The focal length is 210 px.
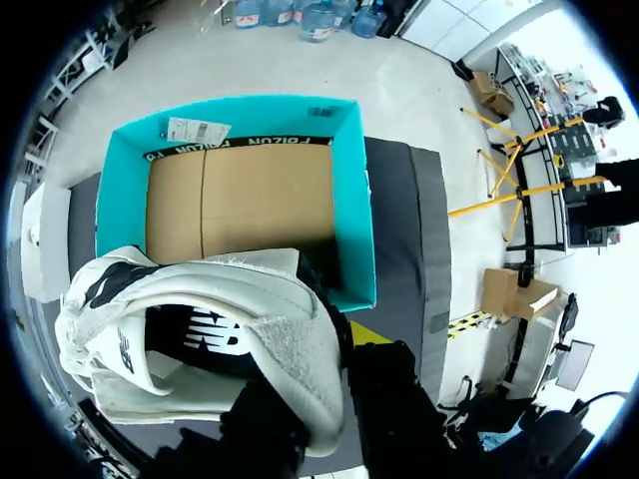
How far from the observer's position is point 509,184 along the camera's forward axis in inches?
66.24

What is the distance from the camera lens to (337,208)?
0.367 m

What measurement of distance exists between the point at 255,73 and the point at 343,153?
4.851ft

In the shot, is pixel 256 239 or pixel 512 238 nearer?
pixel 256 239

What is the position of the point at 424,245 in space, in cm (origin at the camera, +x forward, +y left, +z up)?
(44.7, -20.5, -0.1)

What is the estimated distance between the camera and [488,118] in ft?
5.488

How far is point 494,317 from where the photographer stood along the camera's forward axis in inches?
58.93

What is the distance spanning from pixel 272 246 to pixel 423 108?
71.36 inches

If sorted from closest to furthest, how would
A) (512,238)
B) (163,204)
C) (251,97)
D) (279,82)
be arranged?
(251,97) < (163,204) < (279,82) < (512,238)

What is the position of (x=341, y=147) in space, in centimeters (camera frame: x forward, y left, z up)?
(32.3, -1.2, 16.4)

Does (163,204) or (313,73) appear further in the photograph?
(313,73)

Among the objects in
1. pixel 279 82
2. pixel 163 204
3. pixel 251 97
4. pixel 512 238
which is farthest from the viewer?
pixel 512 238

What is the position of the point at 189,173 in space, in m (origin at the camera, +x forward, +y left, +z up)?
(0.317, 0.281, 0.140)

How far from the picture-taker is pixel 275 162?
14.24 inches

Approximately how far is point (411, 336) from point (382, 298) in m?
0.133

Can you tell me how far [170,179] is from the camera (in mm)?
305

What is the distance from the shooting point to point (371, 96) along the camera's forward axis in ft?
4.242

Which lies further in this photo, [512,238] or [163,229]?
[512,238]

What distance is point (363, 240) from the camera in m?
0.265

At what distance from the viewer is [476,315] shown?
4.813 feet

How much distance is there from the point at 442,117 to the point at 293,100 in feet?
6.153

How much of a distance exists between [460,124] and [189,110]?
2.179 meters

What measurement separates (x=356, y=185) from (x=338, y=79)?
1524 millimetres
